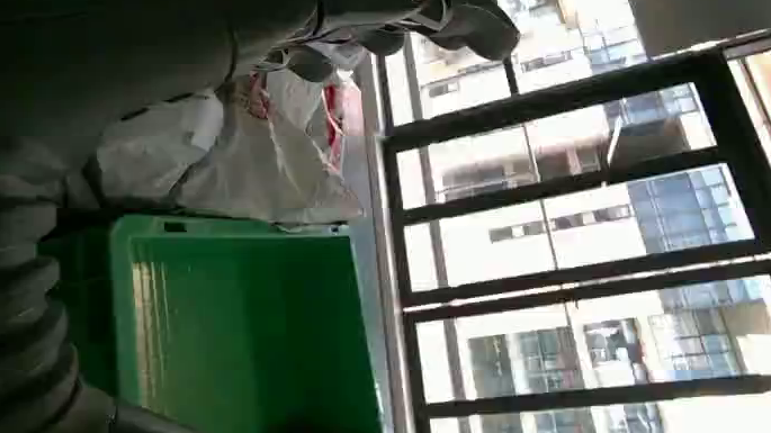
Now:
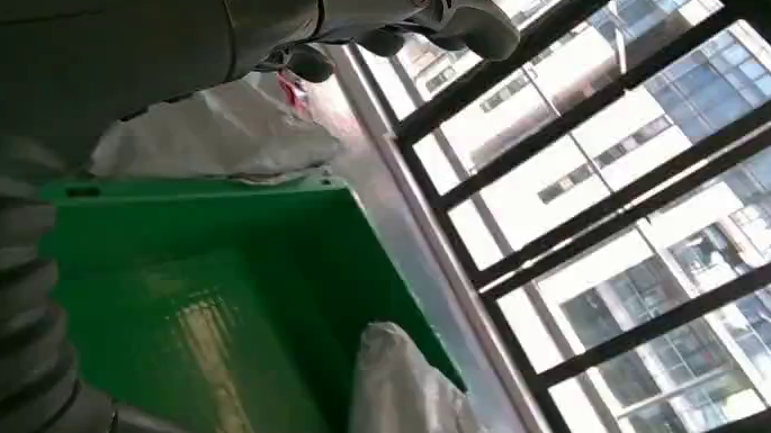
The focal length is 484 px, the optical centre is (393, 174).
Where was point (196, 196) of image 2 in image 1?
[243, 238]
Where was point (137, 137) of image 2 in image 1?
[218, 176]
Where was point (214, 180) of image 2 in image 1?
[258, 223]
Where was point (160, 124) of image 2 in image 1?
[239, 168]
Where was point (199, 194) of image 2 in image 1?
[246, 236]
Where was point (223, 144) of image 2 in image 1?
[277, 197]
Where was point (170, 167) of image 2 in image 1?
[234, 207]
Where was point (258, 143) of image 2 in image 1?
[303, 203]
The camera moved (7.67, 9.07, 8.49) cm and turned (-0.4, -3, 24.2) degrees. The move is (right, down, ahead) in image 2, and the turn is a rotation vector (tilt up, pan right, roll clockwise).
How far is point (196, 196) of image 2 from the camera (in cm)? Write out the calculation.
Match in image 1: (243, 238)
Lens distortion: small
Without the rotation = (243, 238) rotated by (0.4, 3, -24.2) degrees = (308, 284)
Parallax in x = 308 - 196 = 112 px
Pixels from centre = 308 - 393 = -85 px
Depth = (focal length * move right - pixels from centre * move ahead) / parallax = (484 * 7.67 - (-85) * 8.49) / 112 = (3712.28 - (-721.65)) / 112 = 4433.93 / 112 = 39.6 cm
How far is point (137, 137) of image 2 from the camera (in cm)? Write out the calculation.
Match in image 1: (218, 176)
Lens distortion: small
Without the rotation = (218, 176) rotated by (0.4, 3, -24.2) degrees = (261, 238)
Parallax in x = 261 - 137 = 124 px
Pixels from centre = 261 - 393 = -132 px
Depth = (focal length * move right - pixels from centre * move ahead) / parallax = (484 * 7.67 - (-132) * 8.49) / 124 = (3712.28 - (-1120.68)) / 124 = 4832.96 / 124 = 39.0 cm
